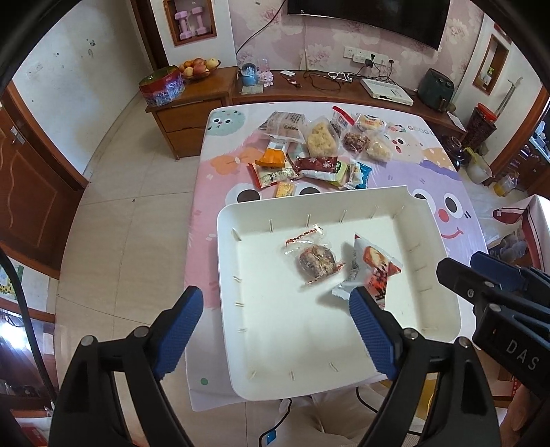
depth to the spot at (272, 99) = 1.043 m.
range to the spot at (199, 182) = 0.398 m.
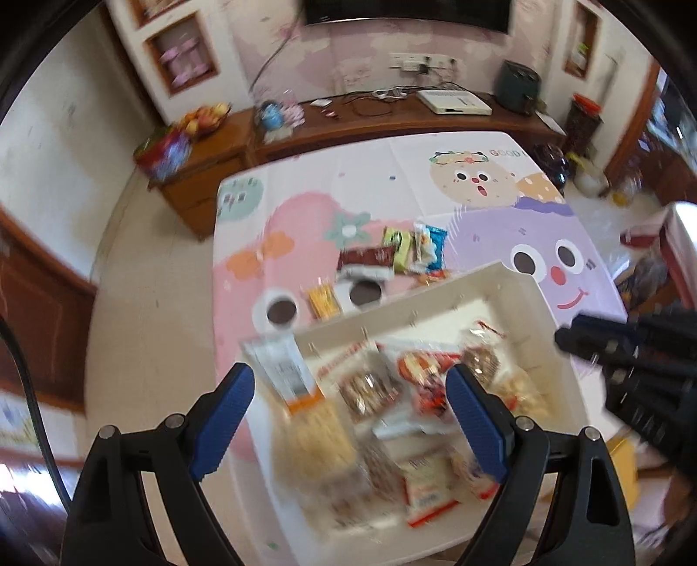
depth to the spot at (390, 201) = 0.401 m.
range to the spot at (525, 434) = 0.062 m.
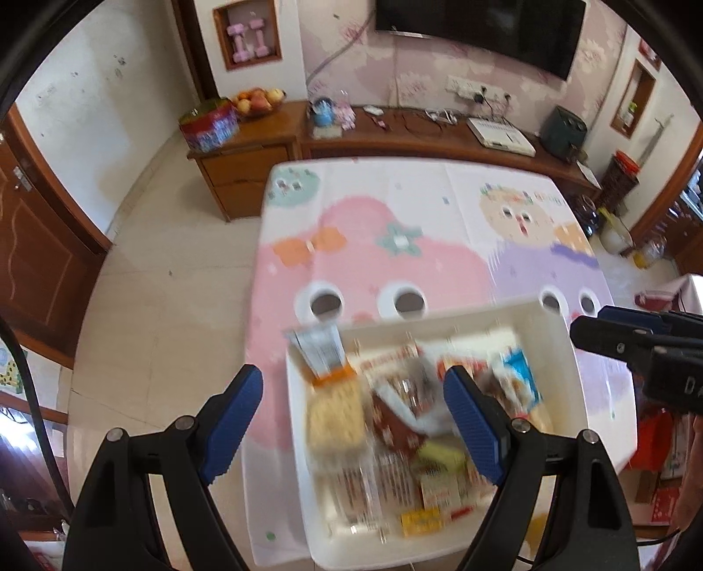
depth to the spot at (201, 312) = 1.077 m.
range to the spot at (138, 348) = 1.004 m.
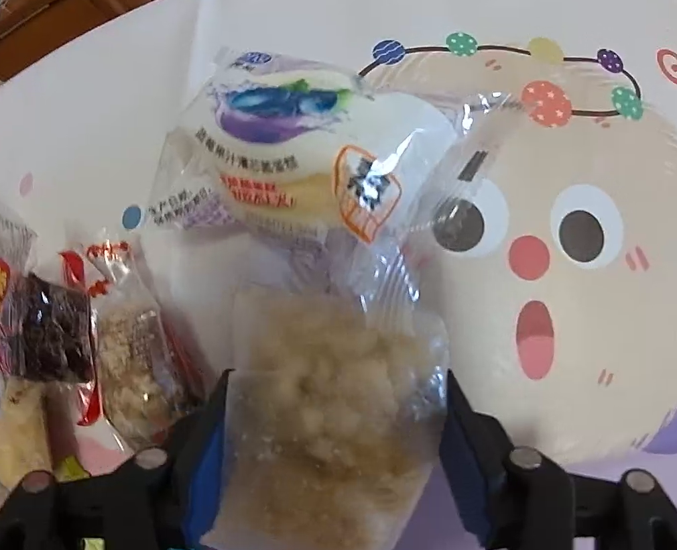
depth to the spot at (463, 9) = 0.139 m.
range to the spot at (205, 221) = 0.121 m.
